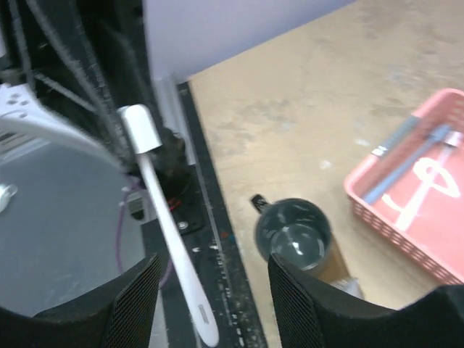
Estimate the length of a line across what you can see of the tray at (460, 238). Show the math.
Actual size ≈ 23.5 cm
Edge pixels: (432, 96), (432, 274)
Size in pixels = 274 − 96 = 178 px
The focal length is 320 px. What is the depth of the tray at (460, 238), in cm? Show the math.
Depth = focal length × actual size ÷ size in pixels = 320 × 23.5 ÷ 178 = 42.2 cm
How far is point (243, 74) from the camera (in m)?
0.671
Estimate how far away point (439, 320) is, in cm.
3.6
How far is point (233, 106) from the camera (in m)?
0.641
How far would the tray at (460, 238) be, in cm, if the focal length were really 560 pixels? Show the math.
Depth = focal length × actual size ÷ size in pixels = 560 × 23.5 ÷ 178 = 73.9 cm
